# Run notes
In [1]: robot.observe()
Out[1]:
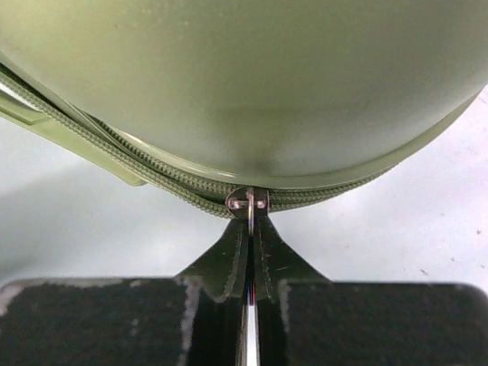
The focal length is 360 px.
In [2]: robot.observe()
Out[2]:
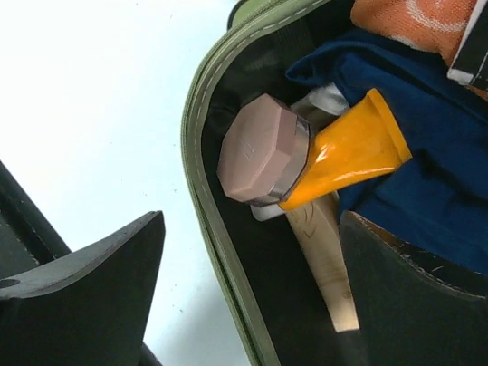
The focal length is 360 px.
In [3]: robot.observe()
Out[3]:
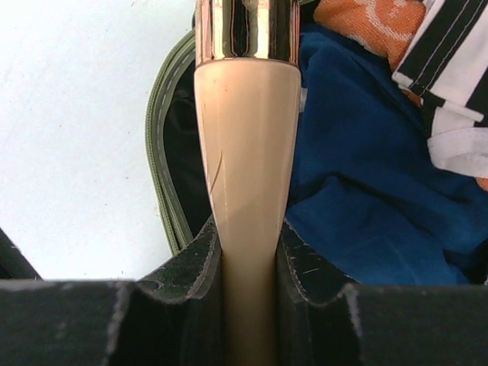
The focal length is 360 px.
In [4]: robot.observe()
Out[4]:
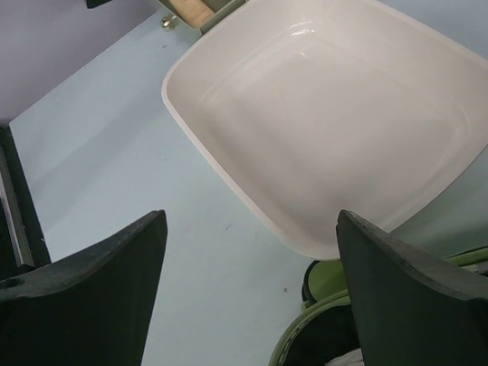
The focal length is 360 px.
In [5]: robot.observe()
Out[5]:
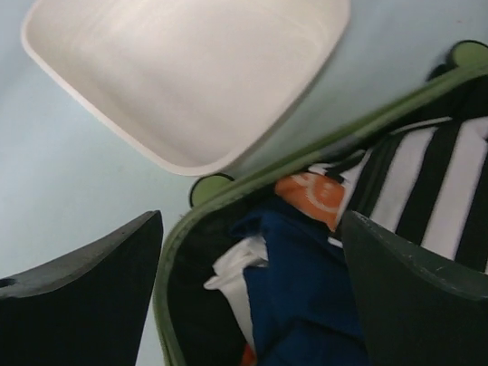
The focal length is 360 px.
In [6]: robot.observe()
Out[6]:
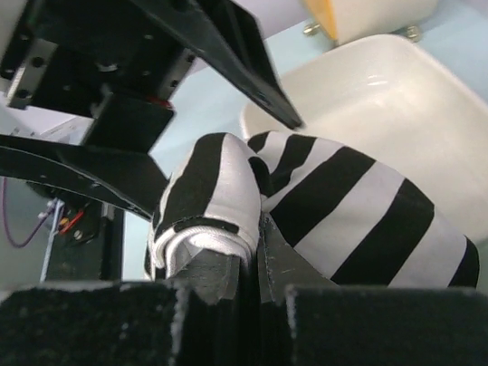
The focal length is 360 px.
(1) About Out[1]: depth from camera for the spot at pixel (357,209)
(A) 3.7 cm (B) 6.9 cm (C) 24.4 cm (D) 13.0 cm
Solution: C
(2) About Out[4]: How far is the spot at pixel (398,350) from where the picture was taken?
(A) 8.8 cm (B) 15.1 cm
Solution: A
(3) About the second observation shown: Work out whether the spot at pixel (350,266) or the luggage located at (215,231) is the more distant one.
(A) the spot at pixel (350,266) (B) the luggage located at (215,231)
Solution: B
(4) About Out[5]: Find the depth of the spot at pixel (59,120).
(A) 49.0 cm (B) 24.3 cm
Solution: A
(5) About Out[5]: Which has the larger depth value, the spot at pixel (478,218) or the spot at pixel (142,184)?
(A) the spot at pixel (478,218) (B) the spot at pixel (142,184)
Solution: B
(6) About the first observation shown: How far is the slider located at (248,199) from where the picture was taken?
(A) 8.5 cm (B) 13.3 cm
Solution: B
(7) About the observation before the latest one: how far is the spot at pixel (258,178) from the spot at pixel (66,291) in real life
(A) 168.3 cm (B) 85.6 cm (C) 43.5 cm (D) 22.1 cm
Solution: D
